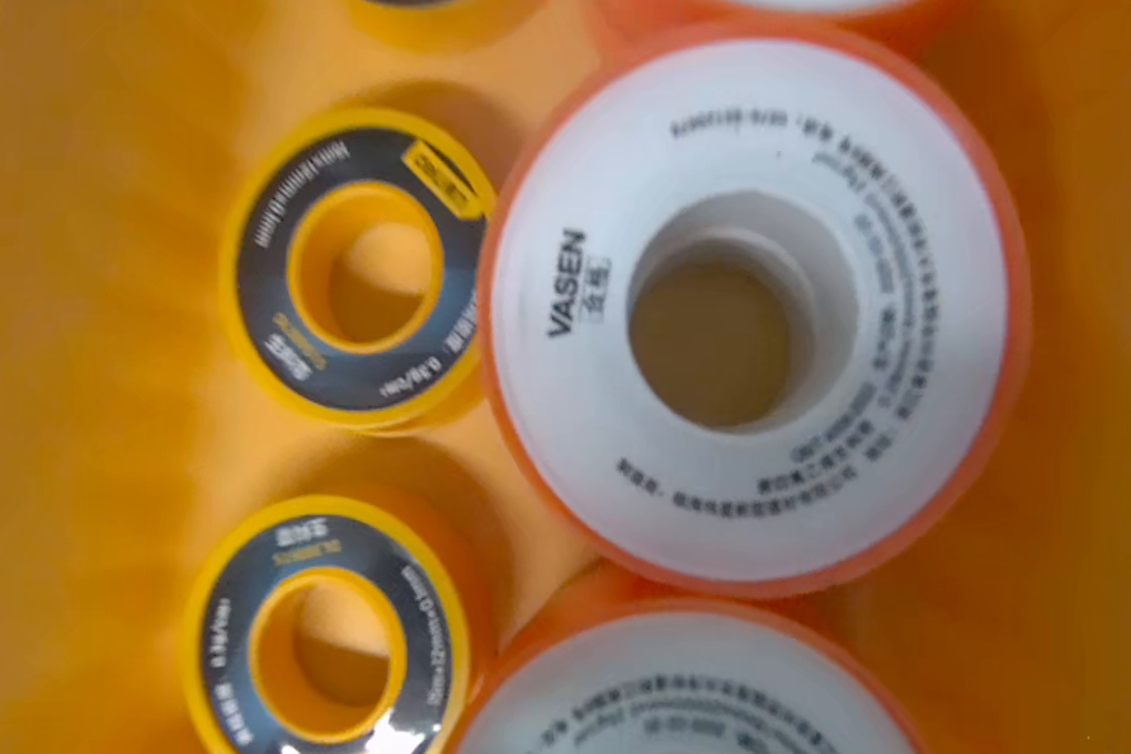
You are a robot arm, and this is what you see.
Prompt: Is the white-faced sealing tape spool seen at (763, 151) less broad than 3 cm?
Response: No

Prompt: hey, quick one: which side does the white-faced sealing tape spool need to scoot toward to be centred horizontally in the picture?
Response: Left

